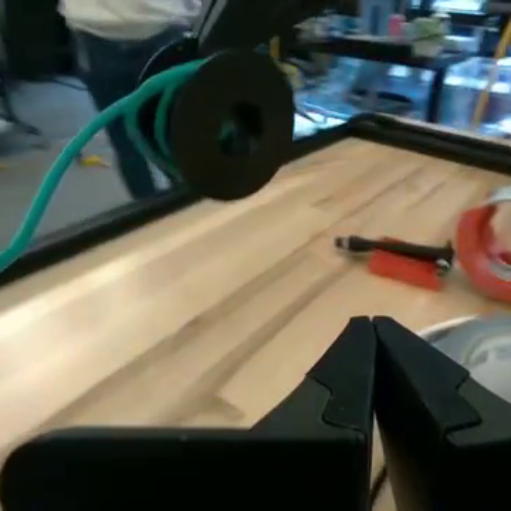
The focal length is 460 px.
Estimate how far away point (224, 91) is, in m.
0.194
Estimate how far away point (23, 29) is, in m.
3.772
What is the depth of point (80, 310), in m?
0.337
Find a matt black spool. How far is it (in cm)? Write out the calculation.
Position in the image: (232, 114)
Opposite edges: (231, 51), (231, 199)
Span in the image = 199 - 51 = 148 px
Actual span ~ 6.4 cm
Distance = focal length * actual span / span in the image = 460 * 6.4 / 148 = 19.9 cm
